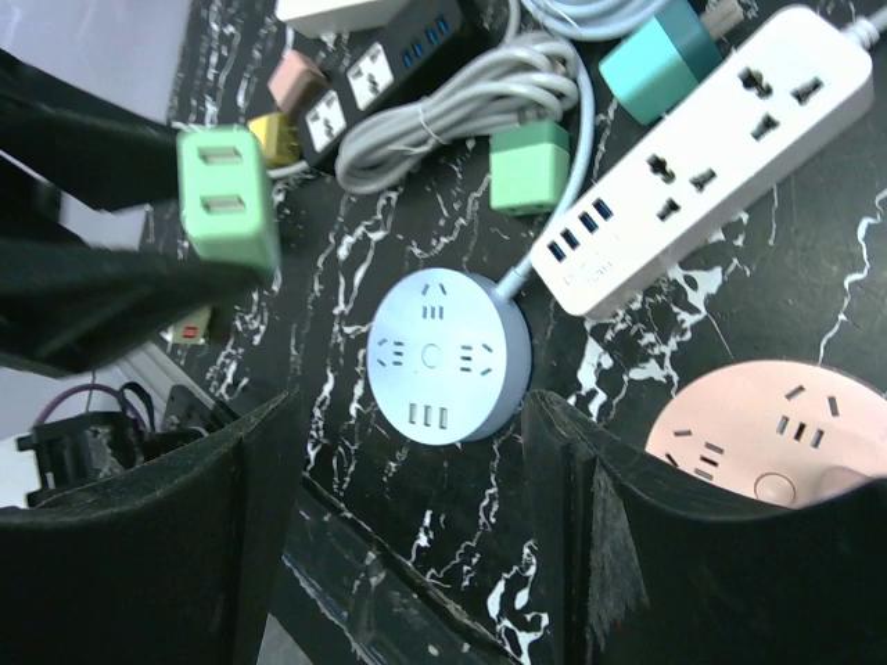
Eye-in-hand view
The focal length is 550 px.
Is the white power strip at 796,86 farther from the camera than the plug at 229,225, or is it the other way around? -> The white power strip
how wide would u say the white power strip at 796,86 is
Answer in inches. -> 2.2 inches
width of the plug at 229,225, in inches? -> 1.1 inches
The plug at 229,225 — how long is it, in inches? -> 1.8 inches
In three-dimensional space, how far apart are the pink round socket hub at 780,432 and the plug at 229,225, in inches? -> 8.9 inches
